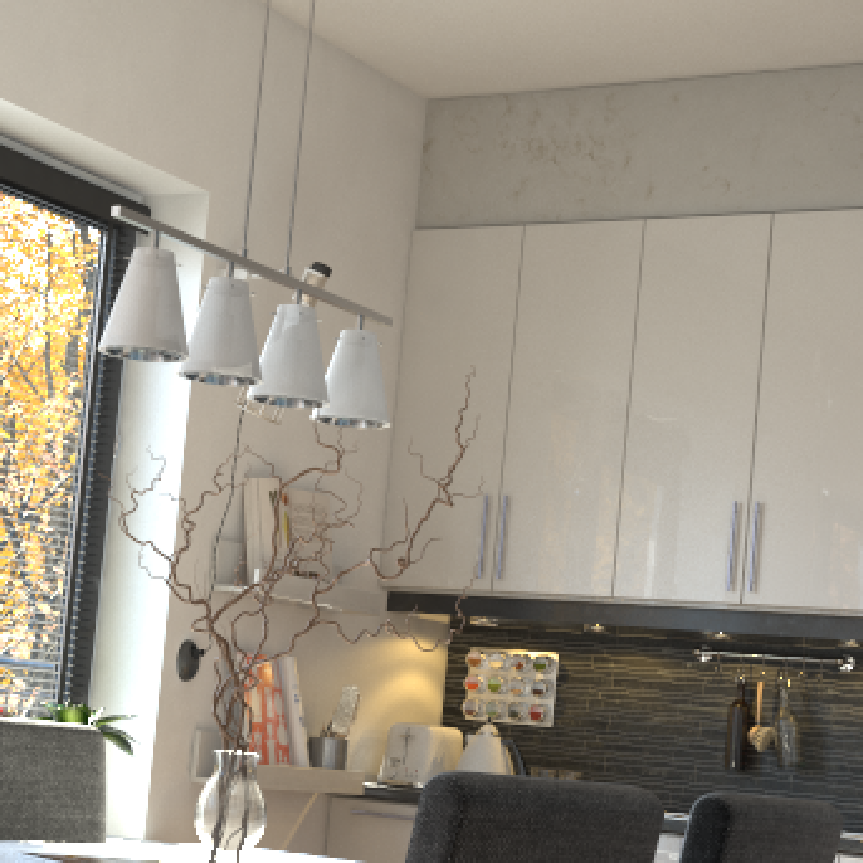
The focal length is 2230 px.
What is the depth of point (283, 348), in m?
5.36
